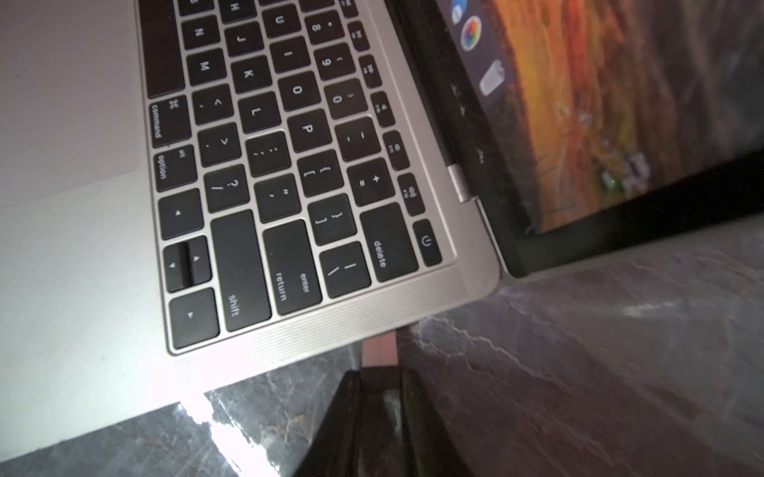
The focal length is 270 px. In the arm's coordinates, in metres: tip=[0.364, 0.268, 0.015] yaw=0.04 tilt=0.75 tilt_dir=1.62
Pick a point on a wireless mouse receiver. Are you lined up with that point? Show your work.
Wireless mouse receiver: at (380, 349)
Spot straight below the gripper: (378, 385)
Gap right in the picture ≈ 0.001 m
Gap up in the picture ≈ 0.012 m
Picture right, in the arm's axes = (cos(yaw), sin(yaw)) = (cos(0.04), sin(0.04)) = (0.999, 0.040)
Picture up, in the arm's axes = (-sin(yaw), cos(yaw)) = (-0.040, 0.999)
Move = gap right × picture right + gap up × picture up = 0.001 × (0.999, 0.040) + 0.012 × (-0.040, 0.999) = (0.001, 0.012) m
New position = tip + move = (0.364, 0.268) + (0.001, 0.012) = (0.365, 0.280) m
Length of the move = √(0.001² + 0.012²) = 0.012 m
Lined up (within 0.02 m)? 0.012 < 0.02, so yes
